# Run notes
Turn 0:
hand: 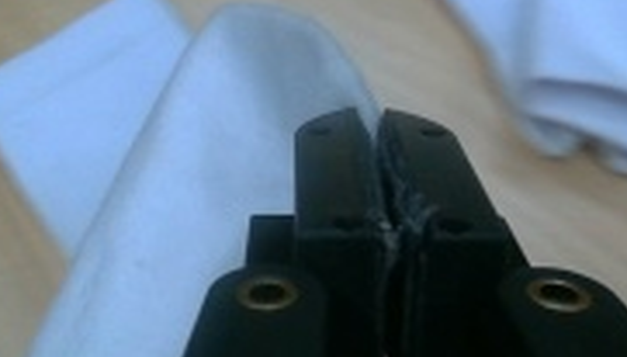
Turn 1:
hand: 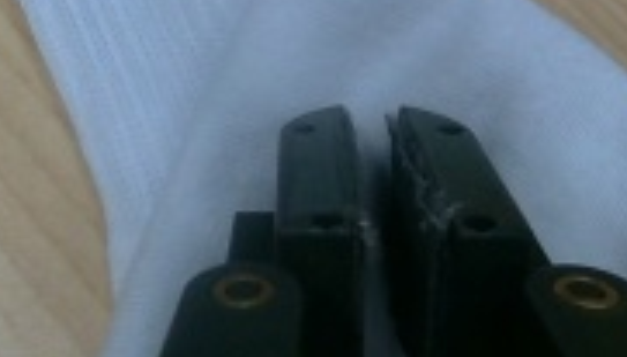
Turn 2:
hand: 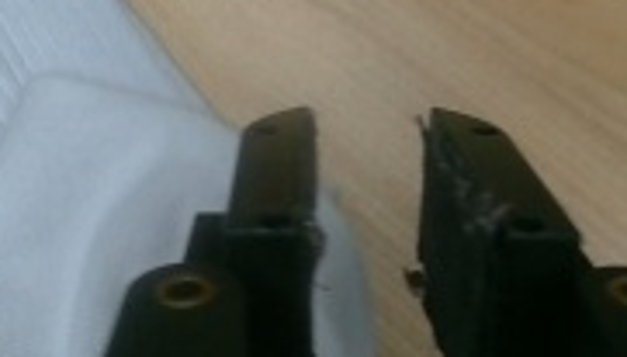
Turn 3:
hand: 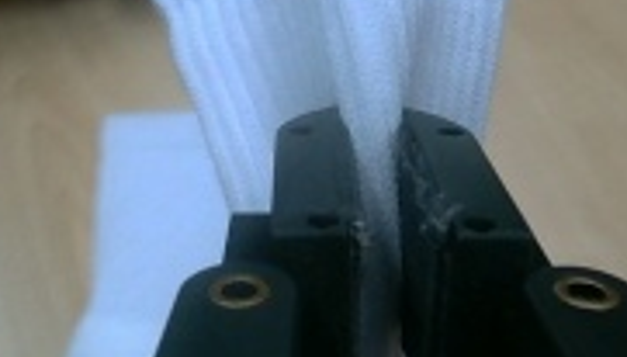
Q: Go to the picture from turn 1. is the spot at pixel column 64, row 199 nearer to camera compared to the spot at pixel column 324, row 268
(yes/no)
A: no
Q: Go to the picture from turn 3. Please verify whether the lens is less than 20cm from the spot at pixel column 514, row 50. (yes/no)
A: no
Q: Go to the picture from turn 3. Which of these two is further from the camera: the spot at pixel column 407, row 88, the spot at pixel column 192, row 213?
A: the spot at pixel column 192, row 213
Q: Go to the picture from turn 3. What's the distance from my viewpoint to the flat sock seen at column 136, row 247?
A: 30.5cm
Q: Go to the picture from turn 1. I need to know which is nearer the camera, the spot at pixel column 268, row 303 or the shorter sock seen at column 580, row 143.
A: the spot at pixel column 268, row 303
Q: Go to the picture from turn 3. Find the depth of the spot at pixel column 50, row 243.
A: 30.5cm
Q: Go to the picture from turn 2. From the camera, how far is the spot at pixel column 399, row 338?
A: 14.4cm
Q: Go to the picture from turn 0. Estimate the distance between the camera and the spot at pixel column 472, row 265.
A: 7.9cm
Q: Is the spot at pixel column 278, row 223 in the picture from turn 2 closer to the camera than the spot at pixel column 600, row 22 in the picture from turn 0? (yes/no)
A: yes
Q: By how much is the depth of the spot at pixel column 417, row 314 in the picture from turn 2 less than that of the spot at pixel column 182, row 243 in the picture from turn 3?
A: 16.2cm
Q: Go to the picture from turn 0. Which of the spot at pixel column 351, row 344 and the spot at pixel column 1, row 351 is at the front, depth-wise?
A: the spot at pixel column 351, row 344
